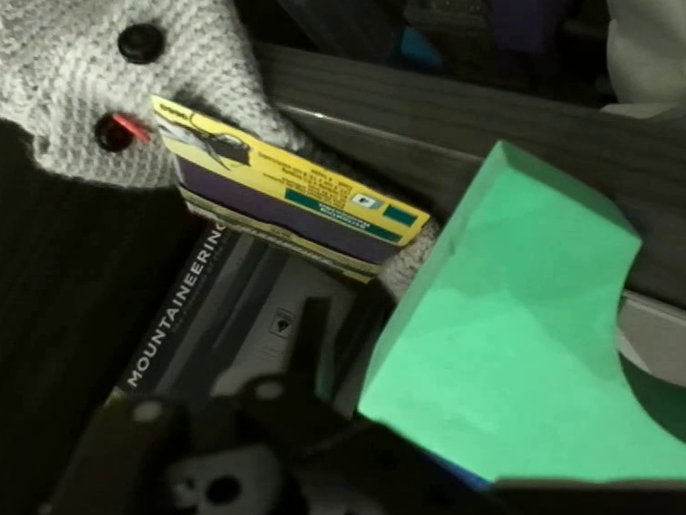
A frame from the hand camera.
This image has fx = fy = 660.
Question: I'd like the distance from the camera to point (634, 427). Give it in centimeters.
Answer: 15.8

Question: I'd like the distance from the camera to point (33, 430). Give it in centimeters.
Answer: 47.4

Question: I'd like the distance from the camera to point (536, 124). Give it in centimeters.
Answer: 19.3

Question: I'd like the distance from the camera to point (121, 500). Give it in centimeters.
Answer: 8.9

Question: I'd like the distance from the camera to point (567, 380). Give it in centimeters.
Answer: 15.8

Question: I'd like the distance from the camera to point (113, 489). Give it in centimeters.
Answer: 9.1

